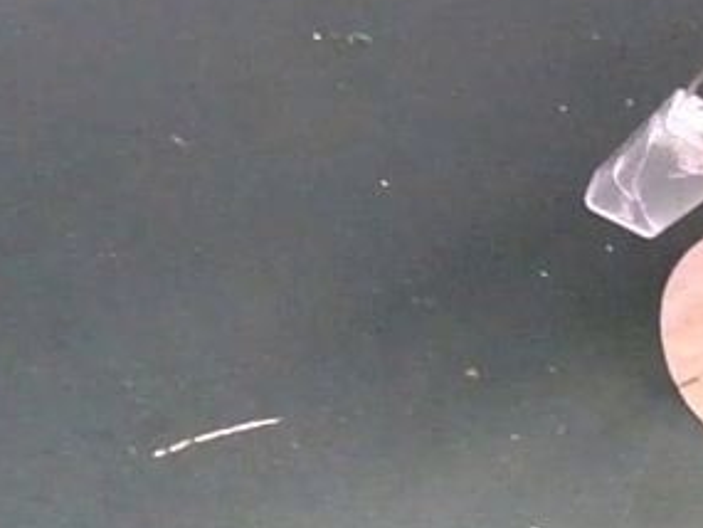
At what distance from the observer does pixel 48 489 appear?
0.319m

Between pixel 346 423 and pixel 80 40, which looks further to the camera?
pixel 80 40

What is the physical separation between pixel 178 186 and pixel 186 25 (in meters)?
0.065

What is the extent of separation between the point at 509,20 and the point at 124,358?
20.3cm

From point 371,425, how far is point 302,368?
31 millimetres

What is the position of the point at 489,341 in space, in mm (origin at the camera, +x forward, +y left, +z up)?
(354, -51, -28)

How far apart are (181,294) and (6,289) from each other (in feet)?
0.186

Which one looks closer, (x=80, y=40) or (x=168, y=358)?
(x=168, y=358)

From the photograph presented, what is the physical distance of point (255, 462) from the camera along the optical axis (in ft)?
1.083

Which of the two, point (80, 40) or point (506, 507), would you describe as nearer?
point (506, 507)

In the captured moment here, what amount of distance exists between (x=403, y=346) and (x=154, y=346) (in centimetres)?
8.6

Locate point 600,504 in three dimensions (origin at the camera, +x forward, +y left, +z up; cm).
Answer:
(34.3, -9.0, -8.7)

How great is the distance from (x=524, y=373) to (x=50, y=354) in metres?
0.164

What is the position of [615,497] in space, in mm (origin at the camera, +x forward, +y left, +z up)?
(344, -96, -84)

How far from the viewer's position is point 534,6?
40.0cm

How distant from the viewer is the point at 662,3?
41.1 centimetres

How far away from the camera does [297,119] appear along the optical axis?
14.53 inches

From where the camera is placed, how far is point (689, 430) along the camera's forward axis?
1.166 ft

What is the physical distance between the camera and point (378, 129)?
1.222ft

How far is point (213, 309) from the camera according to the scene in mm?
343

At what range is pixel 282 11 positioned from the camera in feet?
1.251
